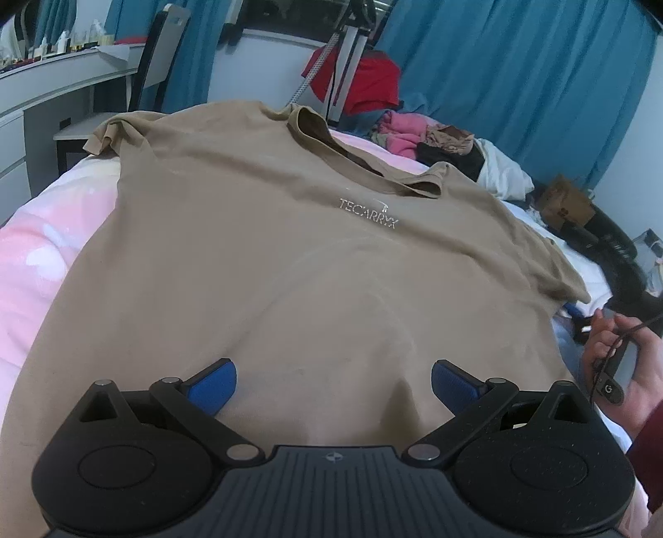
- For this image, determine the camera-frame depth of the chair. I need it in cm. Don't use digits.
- seventy-five centimetres
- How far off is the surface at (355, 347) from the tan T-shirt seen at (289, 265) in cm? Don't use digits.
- eight centimetres
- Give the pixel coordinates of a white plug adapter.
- not in frame
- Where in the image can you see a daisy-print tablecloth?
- daisy-print tablecloth not found
